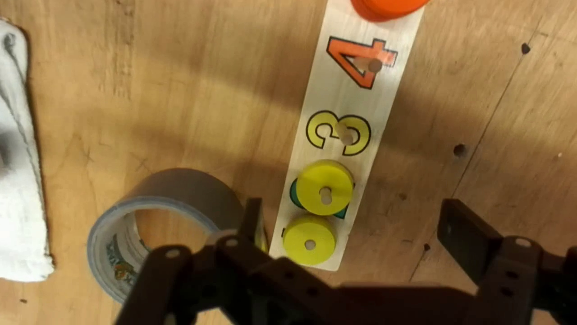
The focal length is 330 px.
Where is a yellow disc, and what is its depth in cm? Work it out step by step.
Position in the image: (298, 246)
Opposite edges: (284, 249), (333, 231)
Size in pixels = sqrt((333 - 284)^2 + (249 - 231)^2) = 52 px
Real size: about 3.7 cm
Depth = focal length * real size / size in pixels = 330 * 3.7 / 52 = 23.5 cm
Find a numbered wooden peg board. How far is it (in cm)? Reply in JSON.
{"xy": [347, 99], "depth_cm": 21.3}
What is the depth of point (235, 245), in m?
0.11
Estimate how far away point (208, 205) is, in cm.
20.2
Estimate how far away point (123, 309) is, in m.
0.08
